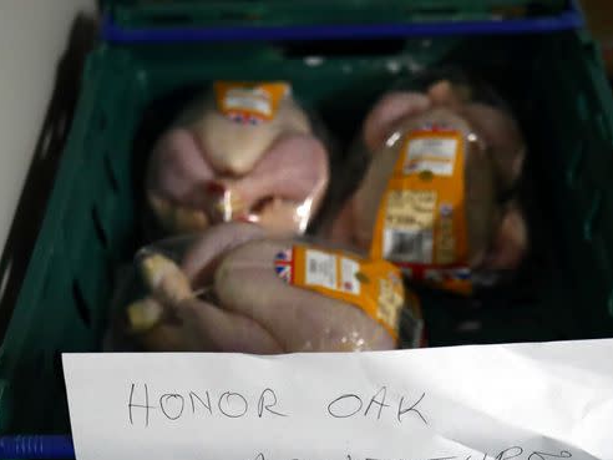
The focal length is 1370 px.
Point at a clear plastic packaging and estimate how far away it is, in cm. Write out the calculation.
Location: (263, 296)
Opposite edges: (126, 293), (418, 303)
Span in pixels = sqrt((418 - 126)^2 + (303 - 293)^2) = 292 px
Physical span ≈ 18.6 cm
Depth = focal length * physical span / span in pixels = 1370 * 18.6 / 292 = 87.3 cm
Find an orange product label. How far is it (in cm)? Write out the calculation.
Location: (425, 202)
Opposite edges: (414, 266), (437, 125)
Span in pixels = sqrt((437 - 414)^2 + (266 - 125)^2) = 143 px
Physical span ≈ 10.4 cm
Depth = focal length * physical span / span in pixels = 1370 * 10.4 / 143 = 99.6 cm
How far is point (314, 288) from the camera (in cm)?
86.3
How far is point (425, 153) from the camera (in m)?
1.001
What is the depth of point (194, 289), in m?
0.885
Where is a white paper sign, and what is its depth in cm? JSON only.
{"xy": [368, 456], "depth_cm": 72.9}
